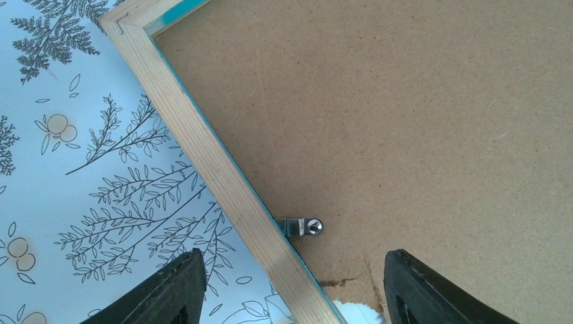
Compute the distance from the fingertips to the metal clip seen at <297, 227>. A rough figure will do. Answer: about 36 millimetres
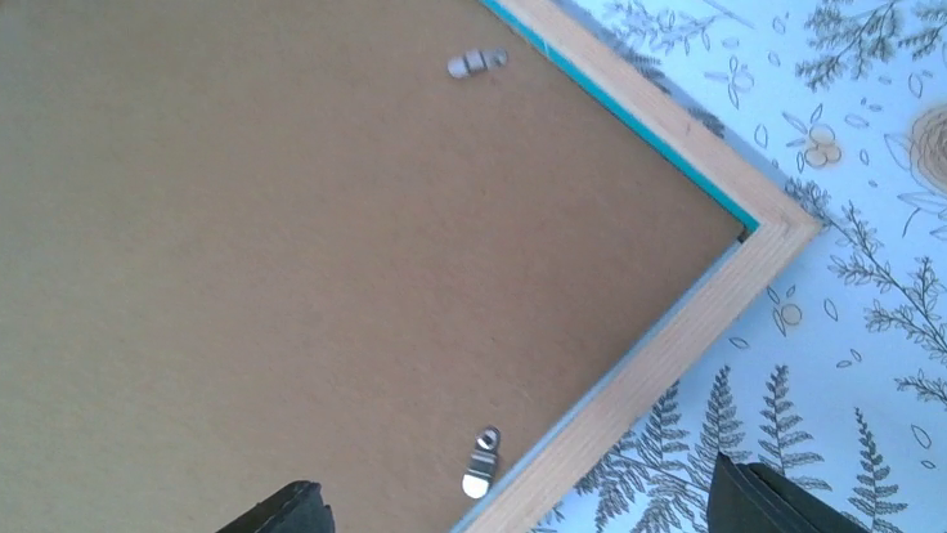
Compute the distance from the fingertips to the metal clip seen at <484, 456>. A rough figure will do. Answer: about 100 millimetres
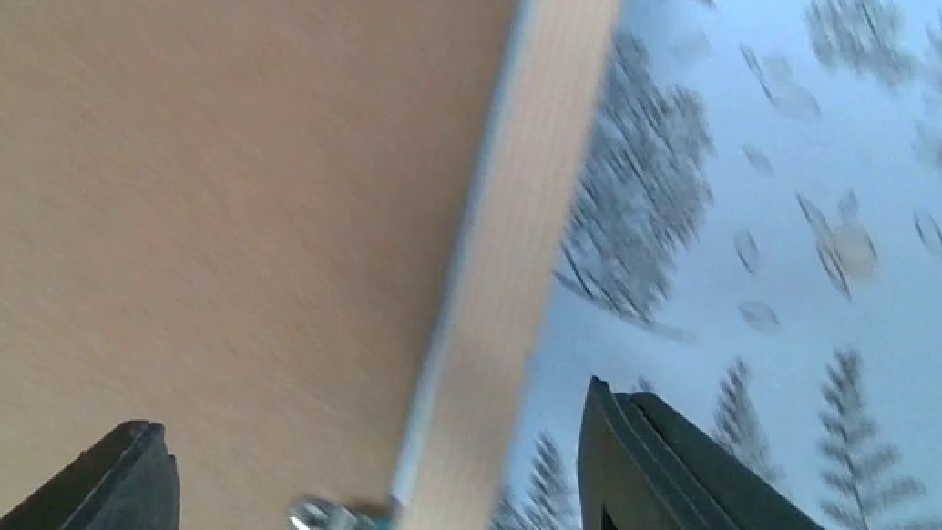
Compute the distance from the fingertips to the metal clip seen at <343, 529>. A rough figure will do. Answer: about 61 millimetres
